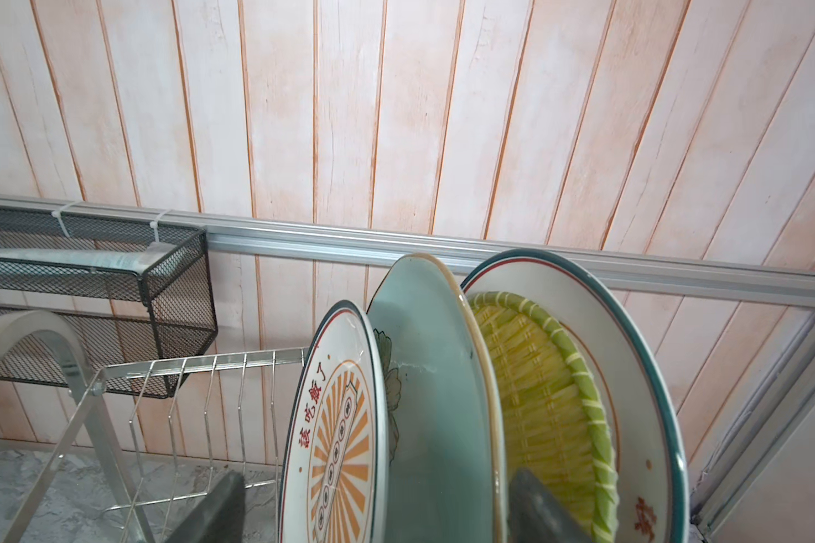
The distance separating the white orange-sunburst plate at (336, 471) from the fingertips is 124 millimeters.
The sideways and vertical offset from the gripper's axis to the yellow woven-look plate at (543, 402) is 88 millimeters right and 50 millimeters down.
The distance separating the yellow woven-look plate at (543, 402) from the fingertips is 128 millimeters.
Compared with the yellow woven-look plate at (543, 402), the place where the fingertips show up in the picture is lower.
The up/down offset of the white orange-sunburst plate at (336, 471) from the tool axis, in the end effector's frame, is 95 millimeters down.
